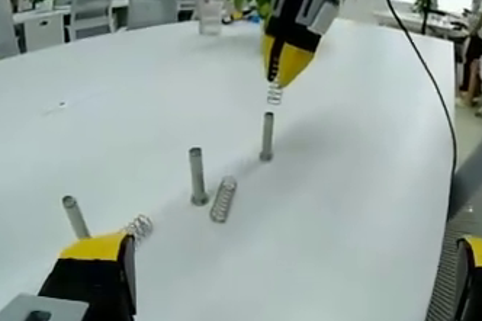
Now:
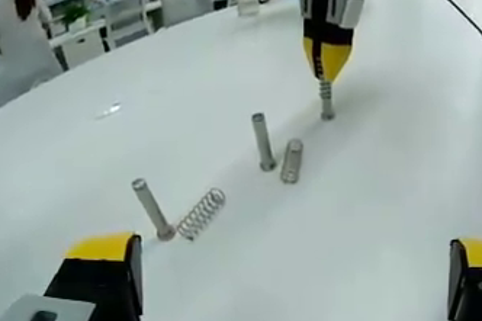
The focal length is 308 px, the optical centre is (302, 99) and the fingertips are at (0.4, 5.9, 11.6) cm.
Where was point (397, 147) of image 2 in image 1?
[331, 198]
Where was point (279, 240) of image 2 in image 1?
[201, 278]
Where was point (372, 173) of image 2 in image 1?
[301, 223]
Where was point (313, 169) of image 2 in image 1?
[244, 210]
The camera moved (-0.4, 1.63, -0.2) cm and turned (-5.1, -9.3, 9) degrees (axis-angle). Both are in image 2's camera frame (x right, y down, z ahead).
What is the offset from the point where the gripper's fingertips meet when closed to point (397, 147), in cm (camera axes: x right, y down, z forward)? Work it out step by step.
Match in image 1: (331, 198)
Lens distortion: too large to triangulate
Depth by eye ~ 30.0 cm
Right of the camera ~ 9.7 cm
Down from the camera ~ 4.9 cm
From the fingertips = (right, down, depth) - fingertips = (9.7, 4.9, 30.0) - (0.4, 5.9, 11.6) = (9.3, -1.0, 18.4) cm
Is that point where the fingertips would close? no
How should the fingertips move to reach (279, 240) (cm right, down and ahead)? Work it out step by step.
Match in image 1: (201, 278)
Lens distortion: too large to triangulate
Depth by eye ~ 21.4 cm
Right of the camera ~ -1.7 cm
Down from the camera ~ 10.6 cm
From the fingertips = (right, down, depth) - fingertips = (-1.7, 10.6, 21.4) - (0.4, 5.9, 11.6) = (-2.1, 4.7, 9.8) cm
Is that point where the fingertips would close? no
